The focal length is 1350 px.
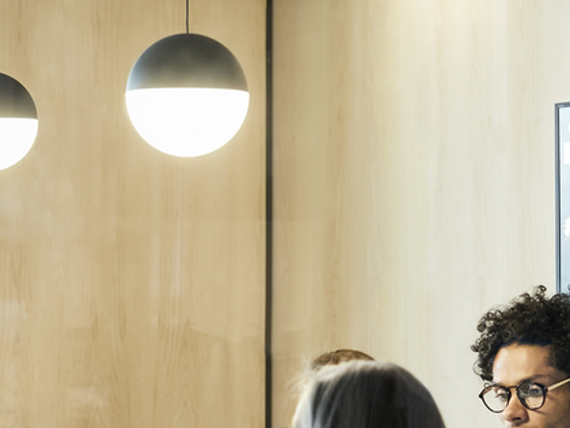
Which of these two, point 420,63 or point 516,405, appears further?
point 420,63

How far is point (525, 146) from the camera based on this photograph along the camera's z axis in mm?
3588

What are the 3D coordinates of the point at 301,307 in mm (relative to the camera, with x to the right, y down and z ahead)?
(49, 274, 3950)

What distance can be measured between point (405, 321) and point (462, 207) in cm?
35

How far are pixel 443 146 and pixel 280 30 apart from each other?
2.04 ft

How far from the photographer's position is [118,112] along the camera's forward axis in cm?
390

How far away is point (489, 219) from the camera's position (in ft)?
11.9

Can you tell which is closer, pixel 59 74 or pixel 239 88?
pixel 239 88

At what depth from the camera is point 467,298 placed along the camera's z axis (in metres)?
3.62

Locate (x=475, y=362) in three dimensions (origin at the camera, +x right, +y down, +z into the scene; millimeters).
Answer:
(484, 377, 3455)

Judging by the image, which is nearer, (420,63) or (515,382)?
(515,382)

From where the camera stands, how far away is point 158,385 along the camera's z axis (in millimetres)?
3952

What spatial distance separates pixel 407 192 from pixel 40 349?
3.80 ft

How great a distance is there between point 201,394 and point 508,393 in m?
1.26

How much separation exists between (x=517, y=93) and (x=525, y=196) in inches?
10.8

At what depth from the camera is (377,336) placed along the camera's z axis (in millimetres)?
3793

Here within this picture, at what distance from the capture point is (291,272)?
157 inches

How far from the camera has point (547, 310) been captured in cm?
310

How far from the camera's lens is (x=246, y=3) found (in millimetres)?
4032

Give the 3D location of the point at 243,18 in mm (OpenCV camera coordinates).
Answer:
(-124, -575, 4017)

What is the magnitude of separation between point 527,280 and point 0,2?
169cm
